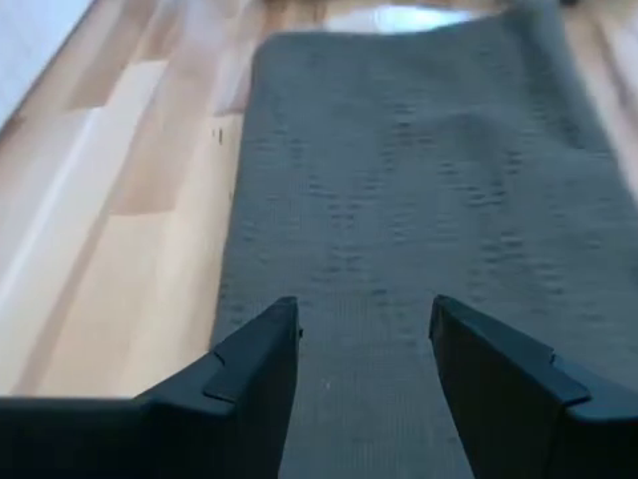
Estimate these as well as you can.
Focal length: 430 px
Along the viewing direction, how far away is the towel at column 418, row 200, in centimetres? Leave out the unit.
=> 23.5
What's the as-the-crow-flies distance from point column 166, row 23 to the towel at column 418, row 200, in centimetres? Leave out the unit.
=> 31.0
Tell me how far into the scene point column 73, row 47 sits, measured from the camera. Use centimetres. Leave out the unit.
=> 39.7
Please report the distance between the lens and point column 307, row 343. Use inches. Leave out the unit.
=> 7.8
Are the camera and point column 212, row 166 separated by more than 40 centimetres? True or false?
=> false
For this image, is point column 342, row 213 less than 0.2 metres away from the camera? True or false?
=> false
